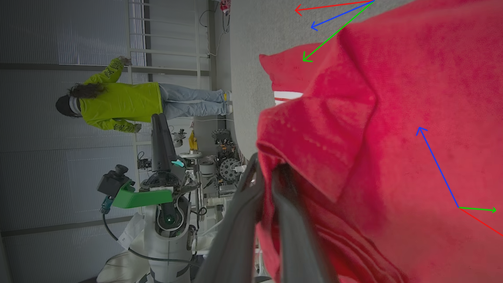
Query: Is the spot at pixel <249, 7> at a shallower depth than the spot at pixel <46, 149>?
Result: yes
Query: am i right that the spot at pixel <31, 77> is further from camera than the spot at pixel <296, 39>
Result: yes
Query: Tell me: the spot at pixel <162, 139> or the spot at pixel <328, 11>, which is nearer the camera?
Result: The nearer one is the spot at pixel <328, 11>.
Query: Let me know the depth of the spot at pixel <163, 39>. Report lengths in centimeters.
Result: Its depth is about 293.5 centimetres.
